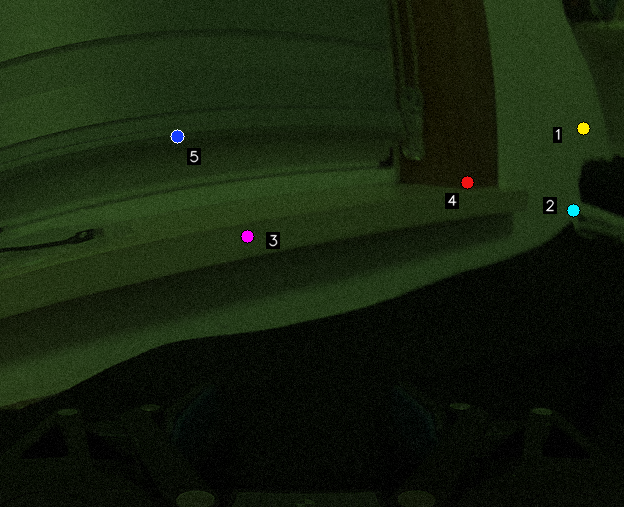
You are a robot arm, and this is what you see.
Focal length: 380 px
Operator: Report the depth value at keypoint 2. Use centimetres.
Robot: Looks like 60.5 cm.
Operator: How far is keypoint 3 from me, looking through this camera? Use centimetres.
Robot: It's roughly 26.8 cm from the lens.
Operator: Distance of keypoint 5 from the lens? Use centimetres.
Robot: 32.3 cm from the camera.
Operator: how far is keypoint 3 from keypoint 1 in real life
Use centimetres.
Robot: Around 73.0 cm.
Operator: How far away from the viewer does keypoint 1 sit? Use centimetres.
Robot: I'd say 59.4 cm.
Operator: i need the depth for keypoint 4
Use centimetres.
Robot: Around 41.7 cm.
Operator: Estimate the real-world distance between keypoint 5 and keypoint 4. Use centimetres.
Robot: About 32.1 cm.
